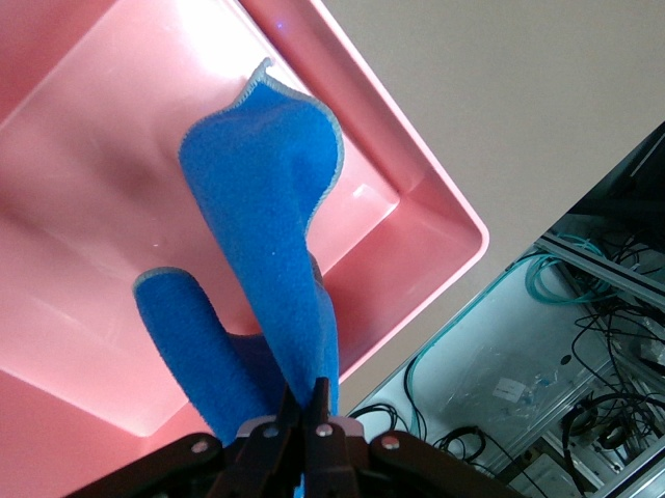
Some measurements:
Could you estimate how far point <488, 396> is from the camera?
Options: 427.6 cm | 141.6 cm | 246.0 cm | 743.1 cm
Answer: 141.6 cm
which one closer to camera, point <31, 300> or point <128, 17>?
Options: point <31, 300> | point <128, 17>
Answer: point <128, 17>
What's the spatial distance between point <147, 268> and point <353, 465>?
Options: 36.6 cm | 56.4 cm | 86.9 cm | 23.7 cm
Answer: 23.7 cm
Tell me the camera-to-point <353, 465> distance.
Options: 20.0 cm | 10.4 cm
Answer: 10.4 cm
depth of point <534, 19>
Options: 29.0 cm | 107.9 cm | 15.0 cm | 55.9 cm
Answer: 29.0 cm
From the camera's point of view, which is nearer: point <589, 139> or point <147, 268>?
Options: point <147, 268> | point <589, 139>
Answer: point <147, 268>
